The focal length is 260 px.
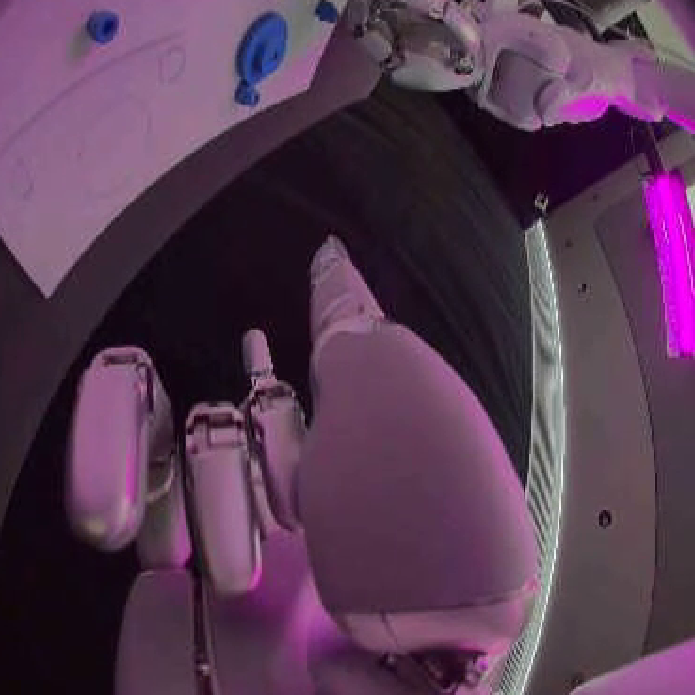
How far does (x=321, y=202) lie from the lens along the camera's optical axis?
883 mm

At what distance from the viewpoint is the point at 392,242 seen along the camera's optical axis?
1026mm

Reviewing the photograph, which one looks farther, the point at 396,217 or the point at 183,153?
the point at 396,217

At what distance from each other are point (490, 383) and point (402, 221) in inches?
29.43

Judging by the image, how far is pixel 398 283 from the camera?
38.25 inches

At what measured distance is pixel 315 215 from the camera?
85.2 centimetres

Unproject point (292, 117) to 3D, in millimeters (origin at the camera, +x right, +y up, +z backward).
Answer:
(-84, 308, -358)

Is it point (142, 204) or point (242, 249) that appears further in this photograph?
point (242, 249)

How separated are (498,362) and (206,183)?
1391mm

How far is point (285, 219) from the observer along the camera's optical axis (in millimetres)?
783

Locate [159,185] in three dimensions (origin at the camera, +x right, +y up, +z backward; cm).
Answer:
(-17.8, 13.2, -18.9)

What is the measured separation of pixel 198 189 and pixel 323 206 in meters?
0.675

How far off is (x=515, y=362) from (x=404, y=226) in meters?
0.936

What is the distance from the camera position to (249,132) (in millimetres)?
281

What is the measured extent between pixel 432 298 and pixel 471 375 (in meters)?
0.330

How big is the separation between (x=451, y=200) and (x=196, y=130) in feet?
5.300

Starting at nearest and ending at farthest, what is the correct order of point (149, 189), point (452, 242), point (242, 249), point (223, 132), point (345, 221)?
1. point (149, 189)
2. point (223, 132)
3. point (242, 249)
4. point (345, 221)
5. point (452, 242)

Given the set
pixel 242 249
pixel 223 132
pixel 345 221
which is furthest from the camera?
pixel 345 221

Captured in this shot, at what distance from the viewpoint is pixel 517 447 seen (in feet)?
3.758

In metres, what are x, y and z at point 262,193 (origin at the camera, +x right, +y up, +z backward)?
(-0.274, 0.417, -0.767)

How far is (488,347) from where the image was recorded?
47.91 inches

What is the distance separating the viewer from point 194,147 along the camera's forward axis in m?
0.203

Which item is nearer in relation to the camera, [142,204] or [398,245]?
[142,204]
